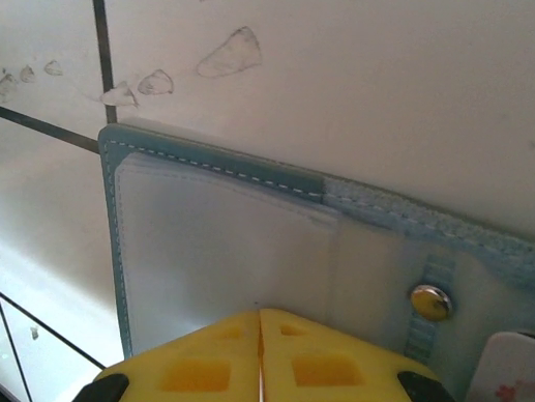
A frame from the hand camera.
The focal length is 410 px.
Please find the distance between the metal snap @ 431,302 and the gripper's fingertips.
Answer:
Looks like 3.9 centimetres.
Which direction and how far sideways to align the fingertips with the pale flower-printed card @ 532,384?
Answer:
About 4.3 centimetres right.
